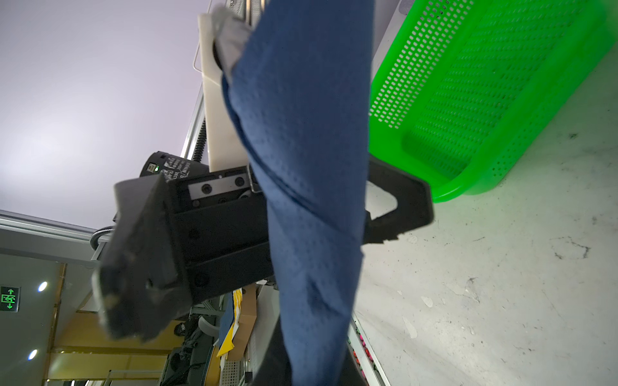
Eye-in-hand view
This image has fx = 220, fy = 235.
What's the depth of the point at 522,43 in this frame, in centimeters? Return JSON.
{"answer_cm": 28.5}
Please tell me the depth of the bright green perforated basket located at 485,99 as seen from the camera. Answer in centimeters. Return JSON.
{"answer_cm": 30.8}
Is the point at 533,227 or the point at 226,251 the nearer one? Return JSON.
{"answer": "point at 226,251"}
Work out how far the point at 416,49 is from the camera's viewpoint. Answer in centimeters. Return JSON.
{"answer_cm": 38.0}
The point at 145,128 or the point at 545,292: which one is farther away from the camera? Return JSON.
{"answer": "point at 145,128"}
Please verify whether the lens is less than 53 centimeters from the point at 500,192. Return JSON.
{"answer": true}
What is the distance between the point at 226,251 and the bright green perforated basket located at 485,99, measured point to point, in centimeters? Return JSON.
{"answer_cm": 38.3}
